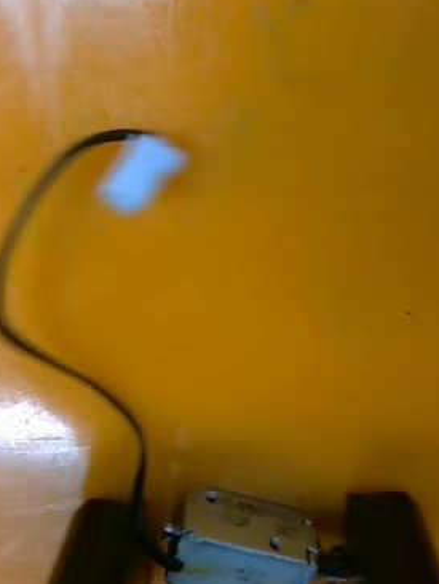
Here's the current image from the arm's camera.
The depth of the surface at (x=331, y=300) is 85 millimeters.
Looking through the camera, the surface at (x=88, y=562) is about 89 millimeters away.
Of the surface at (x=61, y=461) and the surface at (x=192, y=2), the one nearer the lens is the surface at (x=192, y=2).
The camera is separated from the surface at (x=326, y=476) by 99 millimeters.
